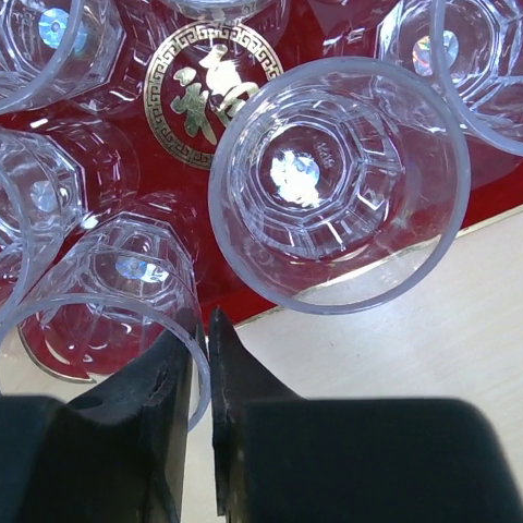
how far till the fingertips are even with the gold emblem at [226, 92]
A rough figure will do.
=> 7 cm
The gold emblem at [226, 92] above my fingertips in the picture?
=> yes
